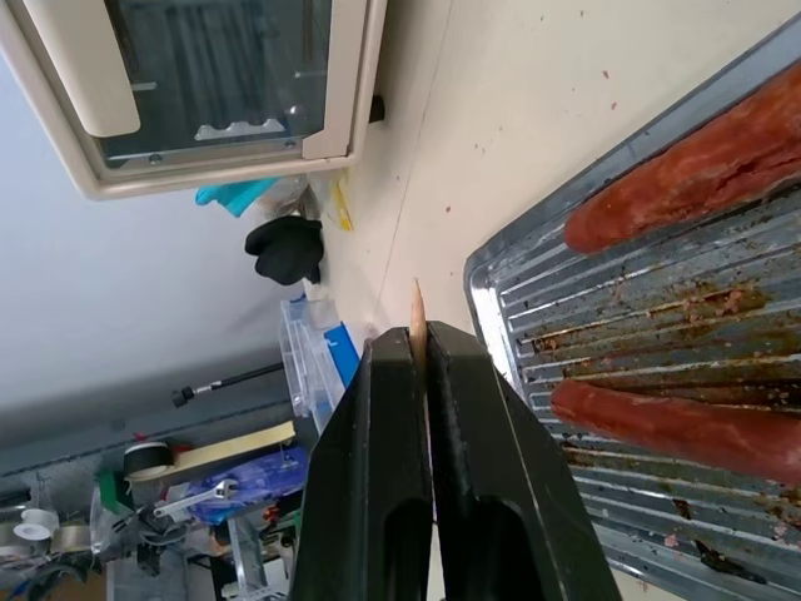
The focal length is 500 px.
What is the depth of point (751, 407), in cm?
14.0
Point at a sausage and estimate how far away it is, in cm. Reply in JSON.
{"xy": [730, 163], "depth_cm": 11.6}
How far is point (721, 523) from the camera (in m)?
0.154
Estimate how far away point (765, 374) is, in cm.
13.5
